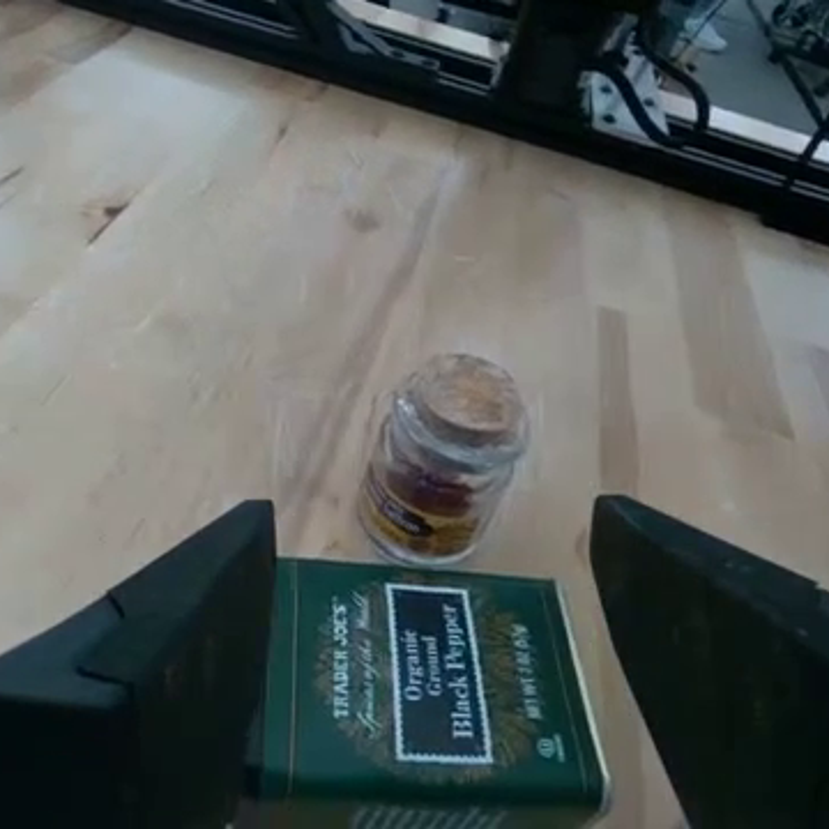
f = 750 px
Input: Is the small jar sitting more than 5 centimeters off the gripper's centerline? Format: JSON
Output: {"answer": false}
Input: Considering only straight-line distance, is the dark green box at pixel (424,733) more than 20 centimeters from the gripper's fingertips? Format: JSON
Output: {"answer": false}
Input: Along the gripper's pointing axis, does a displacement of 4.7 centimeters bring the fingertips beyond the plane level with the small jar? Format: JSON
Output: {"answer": false}
